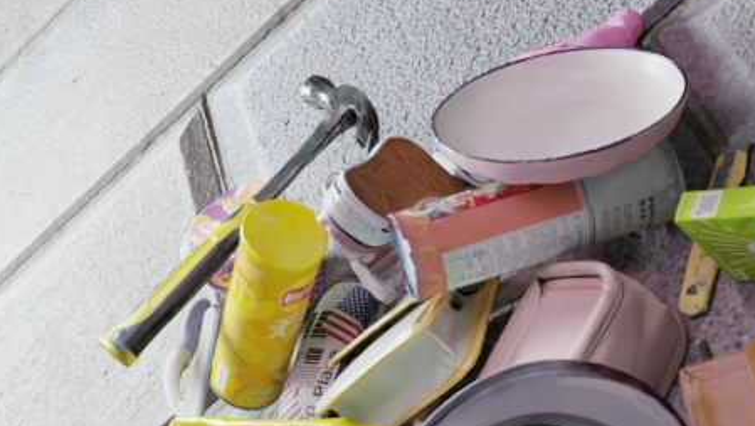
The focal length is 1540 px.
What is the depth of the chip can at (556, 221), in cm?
115.2
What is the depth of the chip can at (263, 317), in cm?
131.3
